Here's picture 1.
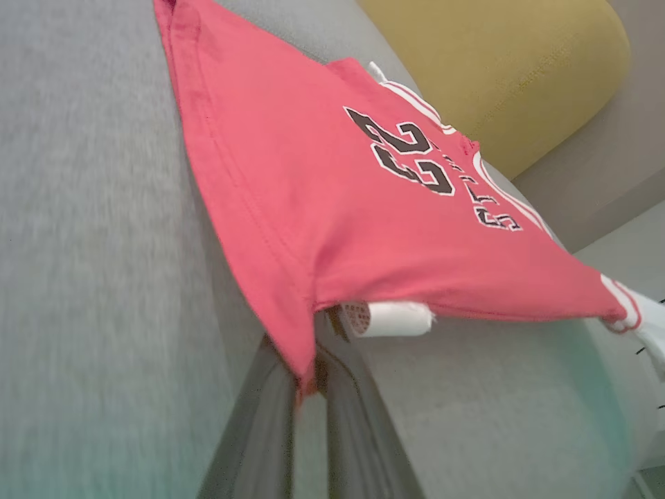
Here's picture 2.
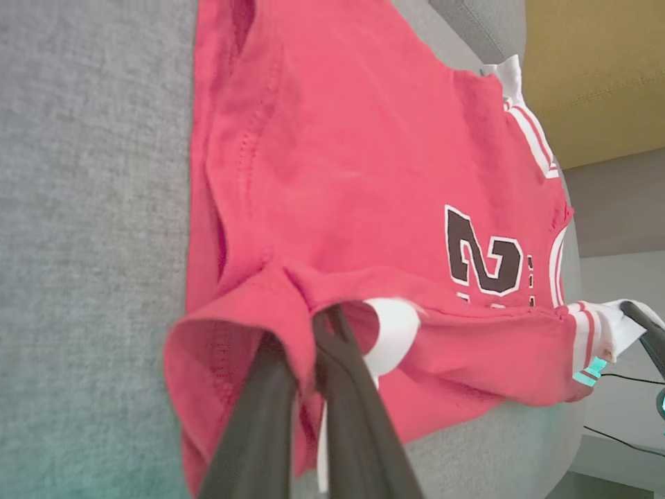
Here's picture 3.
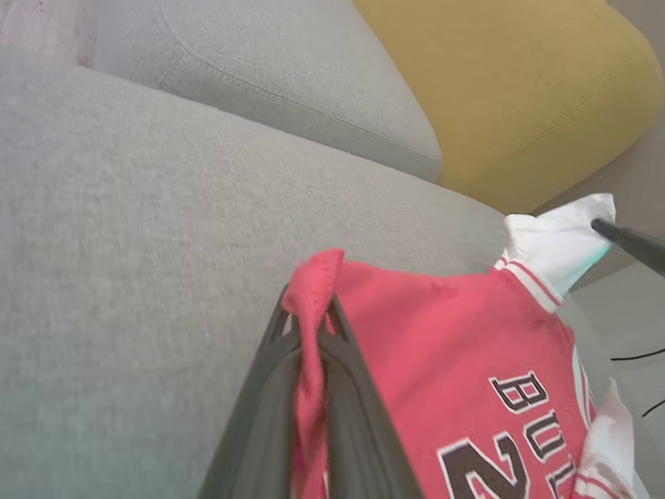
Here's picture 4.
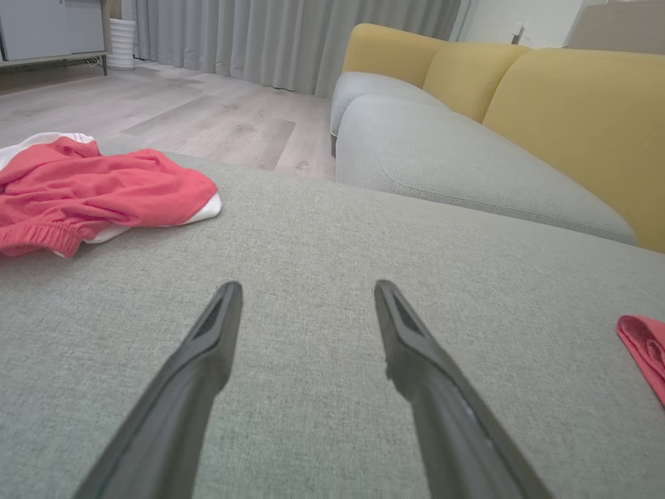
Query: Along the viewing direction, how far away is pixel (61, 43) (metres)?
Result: about 1.911 metres
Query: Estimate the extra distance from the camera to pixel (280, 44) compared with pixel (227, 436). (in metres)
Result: about 3.143 metres
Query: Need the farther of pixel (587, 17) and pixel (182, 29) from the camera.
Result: pixel (182, 29)
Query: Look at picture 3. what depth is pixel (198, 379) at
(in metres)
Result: about 0.141 metres
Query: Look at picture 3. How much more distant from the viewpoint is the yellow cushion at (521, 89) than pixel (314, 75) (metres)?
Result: about 0.114 metres
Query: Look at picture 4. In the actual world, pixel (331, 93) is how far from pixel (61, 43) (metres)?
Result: about 2.306 metres
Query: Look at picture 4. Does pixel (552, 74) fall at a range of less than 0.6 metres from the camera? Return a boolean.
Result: false
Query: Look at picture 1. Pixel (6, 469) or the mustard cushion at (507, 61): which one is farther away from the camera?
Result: the mustard cushion at (507, 61)
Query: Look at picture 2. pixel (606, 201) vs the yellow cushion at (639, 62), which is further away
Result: pixel (606, 201)
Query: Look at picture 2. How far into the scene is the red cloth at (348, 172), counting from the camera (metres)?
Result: about 0.178 metres
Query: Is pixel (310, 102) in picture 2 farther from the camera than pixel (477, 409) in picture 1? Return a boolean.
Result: false
